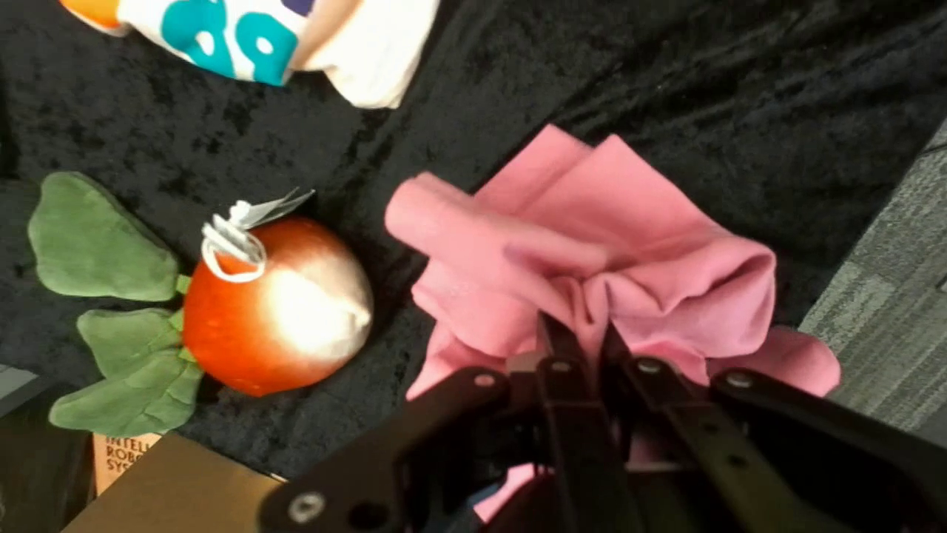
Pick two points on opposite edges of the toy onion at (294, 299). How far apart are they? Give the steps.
Physical size ≈ 7.6 cm
Endpoints: (193, 356), (359, 264)
Size in the image = √((359 - 193)² + (356 - 264)²) = 190 px
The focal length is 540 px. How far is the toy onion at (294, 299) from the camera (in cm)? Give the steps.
Depth = focal length × physical size / size in the image = 540 × 7.6 / 190 = 21.6 cm
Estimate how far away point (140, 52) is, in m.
0.25
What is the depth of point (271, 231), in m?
0.22
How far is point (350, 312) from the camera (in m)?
0.23
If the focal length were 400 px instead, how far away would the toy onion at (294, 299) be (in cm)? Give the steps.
Depth = focal length × physical size / size in the image = 400 × 7.6 / 190 = 16.0 cm
